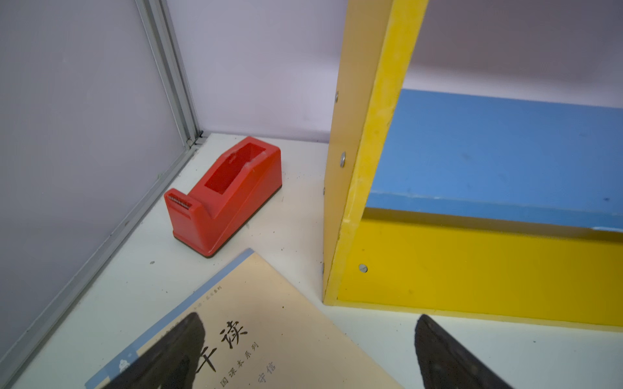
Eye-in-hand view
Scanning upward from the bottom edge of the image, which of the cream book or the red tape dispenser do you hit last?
the red tape dispenser
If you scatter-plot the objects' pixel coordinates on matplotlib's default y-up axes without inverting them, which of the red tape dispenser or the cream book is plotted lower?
the red tape dispenser
